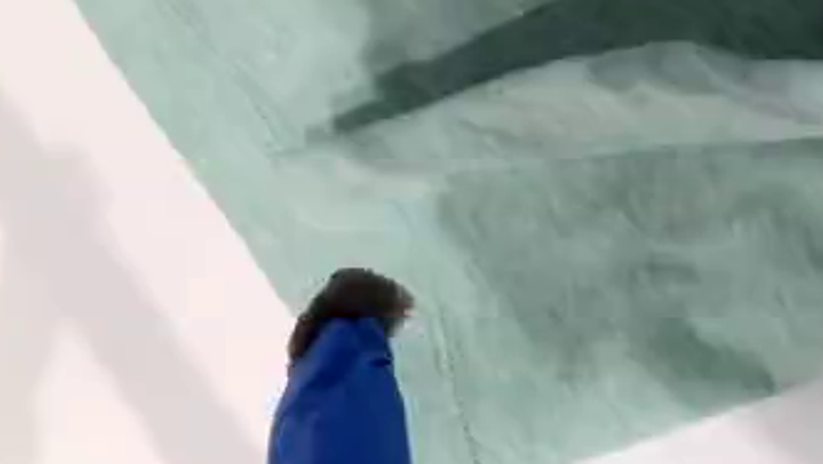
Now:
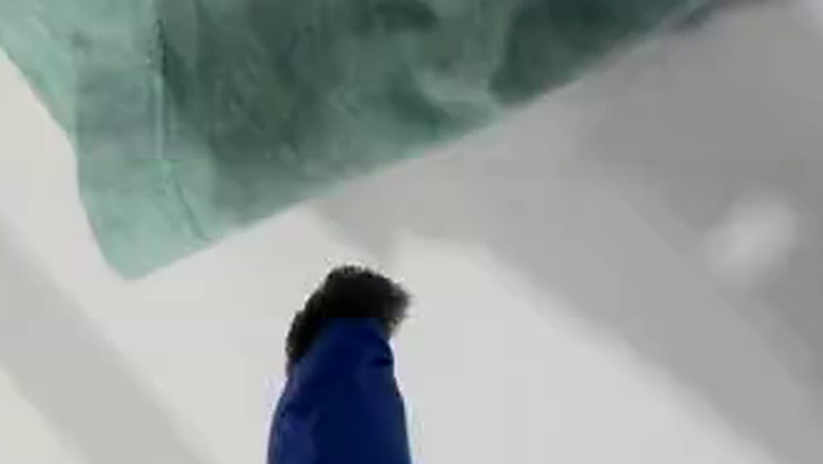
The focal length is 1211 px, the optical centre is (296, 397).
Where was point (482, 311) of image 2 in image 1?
out of view
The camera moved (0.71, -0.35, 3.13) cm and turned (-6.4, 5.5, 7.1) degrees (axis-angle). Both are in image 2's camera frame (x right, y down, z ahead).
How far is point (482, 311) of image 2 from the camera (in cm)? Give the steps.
In image 1: out of view, so can't triangulate
Depth ≈ 16.9 cm
